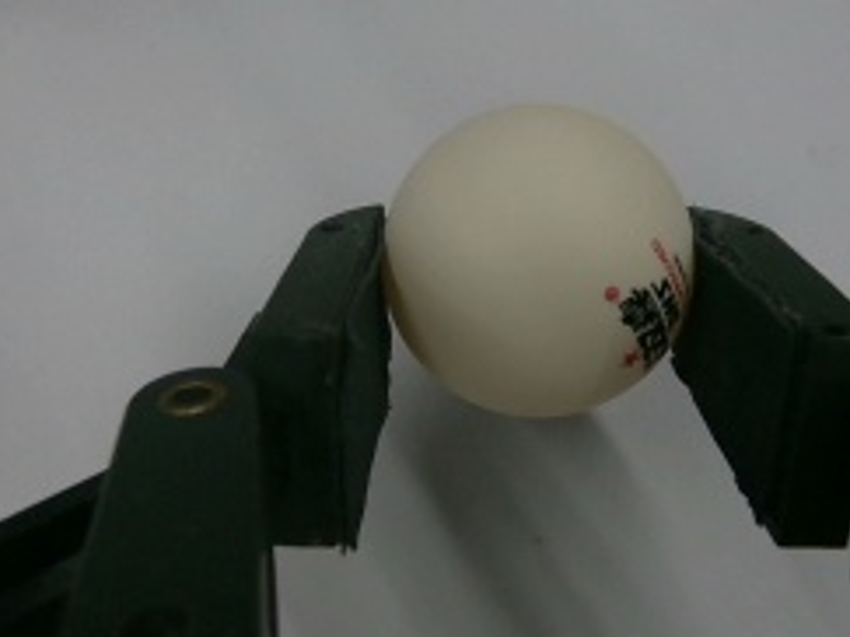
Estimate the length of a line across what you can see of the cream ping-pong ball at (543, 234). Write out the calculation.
Physical size ≈ 3.4 cm
Edge pixels: (543, 106), (543, 418)
Apparent size = 418 - 106 = 312 px
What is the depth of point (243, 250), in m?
0.132
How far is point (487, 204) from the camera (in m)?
0.076
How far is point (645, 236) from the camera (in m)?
0.075
